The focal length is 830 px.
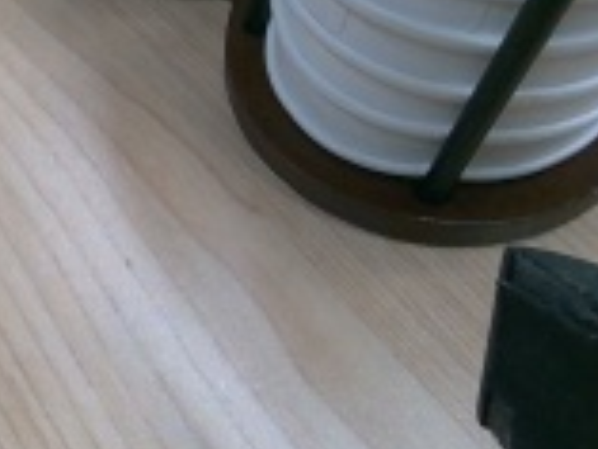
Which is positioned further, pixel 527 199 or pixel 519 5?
pixel 527 199

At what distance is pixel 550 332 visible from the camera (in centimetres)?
9.1

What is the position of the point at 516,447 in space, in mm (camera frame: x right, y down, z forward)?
(23, 24, 98)

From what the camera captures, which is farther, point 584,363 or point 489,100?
point 489,100

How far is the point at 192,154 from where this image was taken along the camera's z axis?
215 mm

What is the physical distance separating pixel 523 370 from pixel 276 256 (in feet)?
0.363

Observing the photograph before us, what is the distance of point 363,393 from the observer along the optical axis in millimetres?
188

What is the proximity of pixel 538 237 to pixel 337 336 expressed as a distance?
0.178 feet

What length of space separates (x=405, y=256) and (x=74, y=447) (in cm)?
8.9

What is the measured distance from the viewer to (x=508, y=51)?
15.3 centimetres

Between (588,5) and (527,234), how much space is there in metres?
0.065

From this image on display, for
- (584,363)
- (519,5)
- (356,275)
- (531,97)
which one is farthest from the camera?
(356,275)

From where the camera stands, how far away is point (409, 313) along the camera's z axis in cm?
19.9

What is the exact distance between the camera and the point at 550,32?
5.79 inches

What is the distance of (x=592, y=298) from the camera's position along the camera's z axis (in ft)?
0.294

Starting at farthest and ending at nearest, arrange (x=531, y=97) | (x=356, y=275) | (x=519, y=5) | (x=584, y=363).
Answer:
(x=356, y=275) → (x=531, y=97) → (x=519, y=5) → (x=584, y=363)

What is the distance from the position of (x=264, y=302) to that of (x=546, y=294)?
108 millimetres

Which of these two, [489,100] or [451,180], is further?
[451,180]

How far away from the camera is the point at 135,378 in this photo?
0.600ft

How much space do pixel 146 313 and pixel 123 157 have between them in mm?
45

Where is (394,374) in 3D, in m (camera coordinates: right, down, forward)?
(0.020, 0.033, 0.191)

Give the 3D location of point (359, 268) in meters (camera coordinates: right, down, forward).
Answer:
(0.013, 0.010, 0.204)

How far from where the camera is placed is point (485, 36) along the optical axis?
0.526 feet
